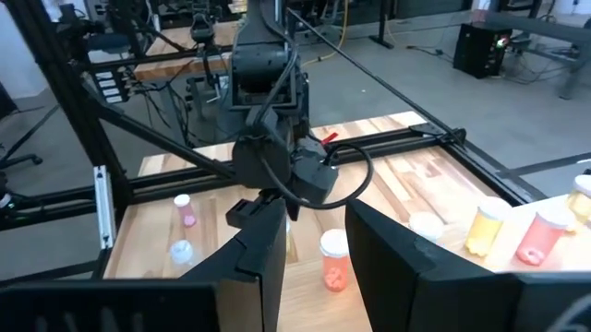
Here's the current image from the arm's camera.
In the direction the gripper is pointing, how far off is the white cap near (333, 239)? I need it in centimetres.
12.4

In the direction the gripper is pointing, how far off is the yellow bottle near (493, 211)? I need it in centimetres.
14.4

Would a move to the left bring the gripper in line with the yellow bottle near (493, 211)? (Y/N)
N

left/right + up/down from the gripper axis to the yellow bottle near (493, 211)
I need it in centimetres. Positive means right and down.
17.2, 8.1

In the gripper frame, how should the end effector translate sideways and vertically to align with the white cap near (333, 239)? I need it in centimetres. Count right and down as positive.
2.4, 9.6

